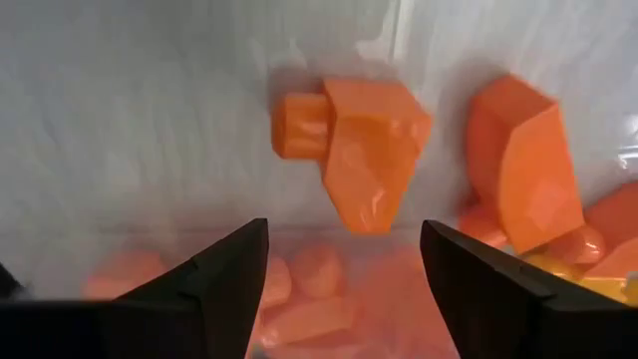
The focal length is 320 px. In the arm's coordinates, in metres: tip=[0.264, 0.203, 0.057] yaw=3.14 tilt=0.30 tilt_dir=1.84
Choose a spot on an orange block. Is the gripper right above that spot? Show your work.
Orange block: at (364, 150)
Spot straight below the gripper: (336, 180)
Error right in the picture ≈ 0.010 m
Error up in the picture ≈ 0.013 m
Picture right, in the arm's axes = (cos(yaw), sin(yaw)) = (cos(3.14), sin(3.14)) = (-1.000, 0.002)
Picture up, in the arm's axes = (-sin(yaw), cos(yaw)) = (-0.002, -1.000)
Move = error right × picture right + error up × picture up = 0.010 × (-1.000, 0.002) + 0.013 × (-0.002, -1.000) = (-0.010, -0.013) m
New position = tip + move = (0.264, 0.203) + (-0.010, -0.013) = (0.254, 0.190) m
Distance to move = √((-0.010)² + (-0.013)²) = 0.016 m
Lined up (within 0.02 m)? 0.016 < 0.02, so yes
